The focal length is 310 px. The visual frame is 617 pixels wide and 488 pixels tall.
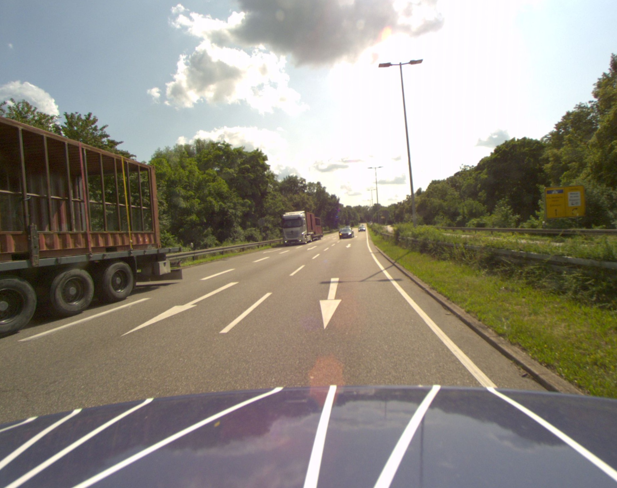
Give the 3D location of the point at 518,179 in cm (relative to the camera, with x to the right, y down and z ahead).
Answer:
(3871, -1185, 5264)

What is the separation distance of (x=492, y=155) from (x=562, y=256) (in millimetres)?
68115

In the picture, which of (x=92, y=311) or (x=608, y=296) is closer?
(x=608, y=296)

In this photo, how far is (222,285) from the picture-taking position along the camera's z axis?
415 inches

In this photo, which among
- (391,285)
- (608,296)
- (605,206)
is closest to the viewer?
(608,296)

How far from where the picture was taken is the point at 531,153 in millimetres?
51396

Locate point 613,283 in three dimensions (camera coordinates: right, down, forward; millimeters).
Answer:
(4497, 579, 4157)

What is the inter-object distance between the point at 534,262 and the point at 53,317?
9590mm

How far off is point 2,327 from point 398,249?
1603 centimetres

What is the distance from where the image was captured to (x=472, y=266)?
27.2 ft

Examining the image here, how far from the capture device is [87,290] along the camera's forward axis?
290 inches

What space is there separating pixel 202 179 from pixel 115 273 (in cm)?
2416

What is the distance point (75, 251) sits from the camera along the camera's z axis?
23.3ft

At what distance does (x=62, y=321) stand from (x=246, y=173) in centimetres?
3713

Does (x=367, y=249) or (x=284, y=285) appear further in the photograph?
(x=367, y=249)

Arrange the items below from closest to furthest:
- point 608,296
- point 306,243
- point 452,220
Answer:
point 608,296, point 306,243, point 452,220

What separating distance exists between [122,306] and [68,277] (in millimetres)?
1705

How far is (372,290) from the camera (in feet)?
26.5

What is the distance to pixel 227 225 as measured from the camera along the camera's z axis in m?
34.2

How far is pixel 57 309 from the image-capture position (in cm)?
668

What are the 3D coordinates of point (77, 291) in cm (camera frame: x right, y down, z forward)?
(-502, 104, 722)

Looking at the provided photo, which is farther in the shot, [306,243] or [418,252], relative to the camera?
[306,243]

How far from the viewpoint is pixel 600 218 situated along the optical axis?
64.6ft
